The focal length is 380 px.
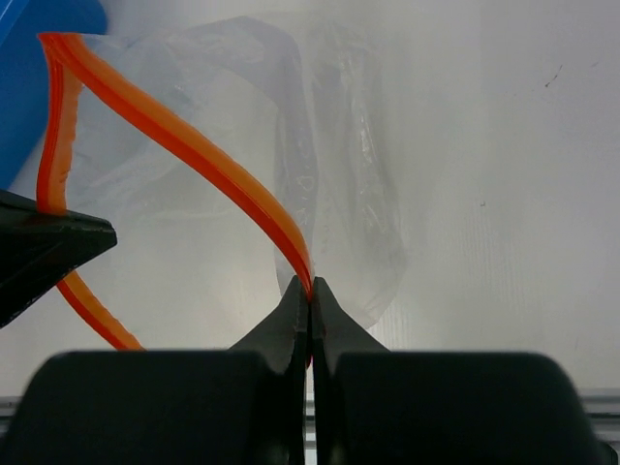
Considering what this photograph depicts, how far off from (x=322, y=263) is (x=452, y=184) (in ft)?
0.488

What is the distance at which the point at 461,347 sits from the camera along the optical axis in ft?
1.241

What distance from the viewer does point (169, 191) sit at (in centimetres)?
40.1

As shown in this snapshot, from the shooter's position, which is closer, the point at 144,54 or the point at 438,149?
the point at 438,149

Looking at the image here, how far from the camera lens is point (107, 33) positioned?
1.297 ft

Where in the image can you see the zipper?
[194,155]

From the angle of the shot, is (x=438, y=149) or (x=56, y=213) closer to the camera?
(x=56, y=213)

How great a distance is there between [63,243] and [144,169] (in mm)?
229

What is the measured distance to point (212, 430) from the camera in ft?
0.099

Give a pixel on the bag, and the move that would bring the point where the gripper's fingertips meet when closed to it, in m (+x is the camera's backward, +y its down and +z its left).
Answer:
[340, 174], offset (-0.227, -0.081, -0.028)

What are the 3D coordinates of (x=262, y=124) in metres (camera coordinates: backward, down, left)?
(-0.382, -0.113, 0.052)

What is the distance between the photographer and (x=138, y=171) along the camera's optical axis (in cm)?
40.4

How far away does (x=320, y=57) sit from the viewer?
0.369 meters

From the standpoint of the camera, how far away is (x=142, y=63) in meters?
0.393

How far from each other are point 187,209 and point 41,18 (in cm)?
19.9

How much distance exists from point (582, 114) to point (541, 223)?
0.105 metres

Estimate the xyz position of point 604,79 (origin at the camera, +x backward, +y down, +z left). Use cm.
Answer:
(-33.9, -14.2, -26.2)

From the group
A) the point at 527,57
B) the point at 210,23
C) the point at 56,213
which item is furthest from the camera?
the point at 210,23

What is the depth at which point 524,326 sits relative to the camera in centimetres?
36.9
